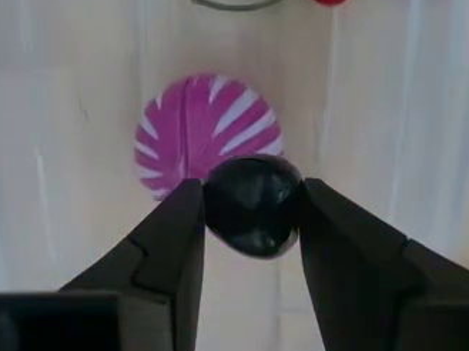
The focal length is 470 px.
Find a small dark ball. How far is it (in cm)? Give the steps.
Pixel: (253, 187)
Endpoints: (253, 156), (253, 257)
Size in the image = 257 - 156 = 101 px
Real size ~ 2.3 cm
Distance from the camera = focal length * real size / size in the image = 470 * 2.3 / 101 = 10.7 cm
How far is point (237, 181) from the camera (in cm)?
10.4
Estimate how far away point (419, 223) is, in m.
0.194
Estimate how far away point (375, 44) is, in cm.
17.9
